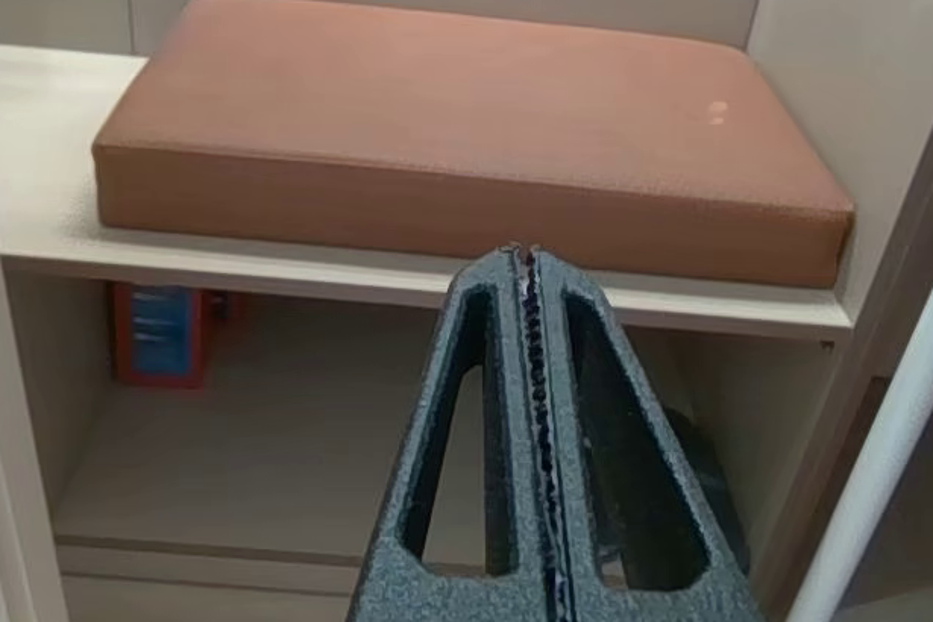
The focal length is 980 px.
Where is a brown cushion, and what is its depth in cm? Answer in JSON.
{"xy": [468, 126], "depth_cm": 94.4}
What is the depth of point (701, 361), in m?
1.29
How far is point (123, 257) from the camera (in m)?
0.88
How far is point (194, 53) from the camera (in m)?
1.02
